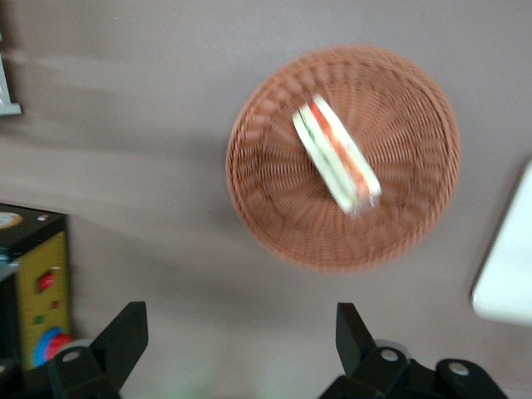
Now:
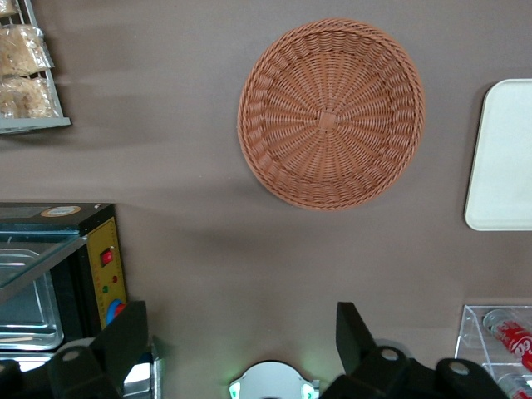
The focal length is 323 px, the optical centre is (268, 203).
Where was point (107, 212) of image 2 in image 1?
[54, 227]
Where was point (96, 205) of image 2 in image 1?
[41, 216]
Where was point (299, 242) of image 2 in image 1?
[280, 292]
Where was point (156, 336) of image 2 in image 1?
hidden
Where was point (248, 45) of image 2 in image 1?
[257, 55]
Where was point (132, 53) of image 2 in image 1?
[109, 39]
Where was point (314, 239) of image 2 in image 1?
[298, 292]
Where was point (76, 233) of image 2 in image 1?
[4, 258]
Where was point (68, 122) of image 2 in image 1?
[18, 111]
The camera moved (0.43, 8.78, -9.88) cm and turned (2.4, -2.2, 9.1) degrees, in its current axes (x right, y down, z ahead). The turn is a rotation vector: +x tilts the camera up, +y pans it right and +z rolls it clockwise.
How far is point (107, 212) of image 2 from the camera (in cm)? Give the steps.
Match in image 1: (54, 227)
Lens distortion: small
Corrected for the turn = (54, 227) rotated by (-2.4, 2.2, -9.1) degrees = (78, 272)
Shift in y = 272 − 212 = 60 px
Pixels from centre = 272 − 203 = 69 px
Depth = (focal length × move down − pixels from centre × move ahead) ÷ shift = (323 × 8.78 − 69 × (-9.88)) ÷ 60 = (2835.94 − (-681.72)) ÷ 60 = 3517.66 ÷ 60 = 58.6 cm
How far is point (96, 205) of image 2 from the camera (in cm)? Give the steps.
Match in image 1: (41, 216)
Lens distortion: small
Corrected for the turn = (41, 216) rotated by (-2.4, 2.2, -9.1) degrees = (64, 263)
Shift in y = 263 − 205 = 58 px
Pixels from centre = 263 − 203 = 60 px
Depth = (focal length × move down − pixels from centre × move ahead) ÷ shift = (323 × 8.78 − 60 × (-9.88)) ÷ 58 = (2835.94 − (-592.8)) ÷ 58 = 3428.74 ÷ 58 = 59.1 cm
